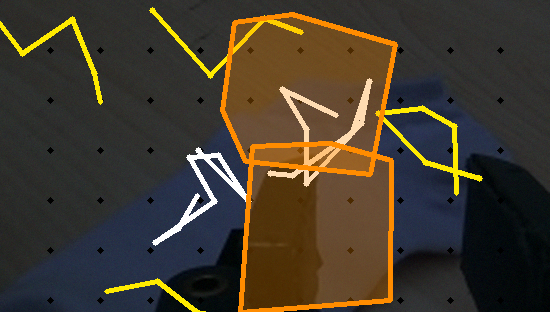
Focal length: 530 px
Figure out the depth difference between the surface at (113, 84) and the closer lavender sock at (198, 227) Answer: 55 mm
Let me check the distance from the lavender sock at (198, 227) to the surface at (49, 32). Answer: 142 mm
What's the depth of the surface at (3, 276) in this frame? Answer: 187 mm
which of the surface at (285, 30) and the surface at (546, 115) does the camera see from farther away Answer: the surface at (285, 30)
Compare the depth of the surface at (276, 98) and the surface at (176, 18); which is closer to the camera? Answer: the surface at (276, 98)
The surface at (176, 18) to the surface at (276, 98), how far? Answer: 79 mm
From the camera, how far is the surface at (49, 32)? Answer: 264 mm
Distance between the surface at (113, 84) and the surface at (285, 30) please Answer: 77 mm
